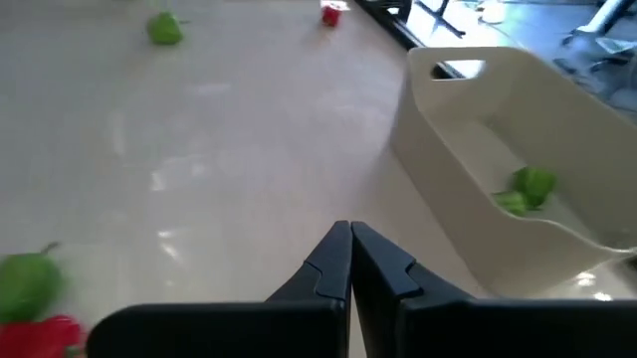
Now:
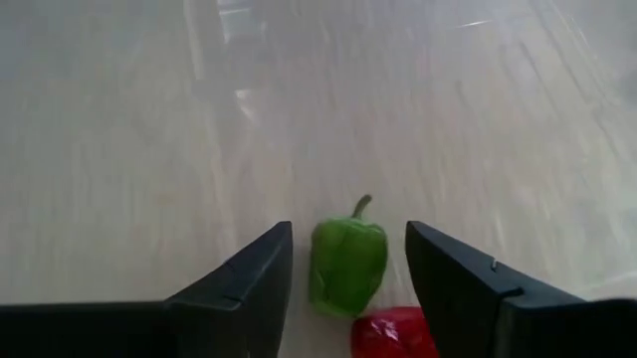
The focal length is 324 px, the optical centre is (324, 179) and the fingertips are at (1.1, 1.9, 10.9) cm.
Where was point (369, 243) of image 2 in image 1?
[26, 266]
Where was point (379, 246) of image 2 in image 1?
[36, 269]
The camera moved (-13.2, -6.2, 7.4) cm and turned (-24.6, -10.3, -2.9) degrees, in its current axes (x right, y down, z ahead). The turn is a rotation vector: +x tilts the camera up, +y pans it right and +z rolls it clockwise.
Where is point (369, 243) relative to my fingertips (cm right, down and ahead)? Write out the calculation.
Match in image 1: (26, 266)
Lens distortion: small
With the camera's turn undone = (26, 266) rotated by (24.6, 10.3, 2.9) degrees = (121, 110)
Shift in x = 121 − 369 = -248 px
Pixels from centre = 121 − 324 = -203 px
Depth = (focal length × move right − pixels from centre × move ahead) / shift = (324 × (-13.2) − (-203) × 7.4) / (-248) = (-4276.8 − (-1502.2)) / (-248) = -2774.6 / (-248) = 11.2 cm
Right of the camera = (x − centre x) × depth / focal length = (369 − 324) × 11.2 / 324 = 1.6 cm
Down from the camera = (y − centre y) × depth / focal length = (243 − 179) × 11.2 / 324 = 2.2 cm
From the fingertips = (right, down, depth) − fingertips = (1.6, 2.2, 11.2) − (1.1, 1.9, 10.9) = (0.5, 0.3, 0.3) cm
Between the fingers? yes
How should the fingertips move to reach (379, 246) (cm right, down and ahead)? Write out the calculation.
Match in image 1: (36, 269)
Lens distortion: small
With the camera's turn undone = (36, 269) rotated by (24.6, 10.3, 2.9) degrees = (130, 113)
Shift in x = 130 − 379 = -249 px
Pixels from centre = 130 − 324 = -194 px
Depth = (focal length × move right − pixels from centre × move ahead) / shift = (324 × (-13.2) − (-194) × 7.4) / (-249) = (-4276.8 − (-1435.6)) / (-249) = -2841.2 / (-249) = 11.4 cm
Right of the camera = (x − centre x) × depth / focal length = (379 − 324) × 11.4 / 324 = 1.9 cm
Down from the camera = (y − centre y) × depth / focal length = (246 − 179) × 11.4 / 324 = 2.4 cm
From the fingertips = (right, down, depth) − fingertips = (1.9, 2.4, 11.4) − (1.1, 1.9, 10.9) = (0.8, 0.5, 0.5) cm
Between the fingers? yes
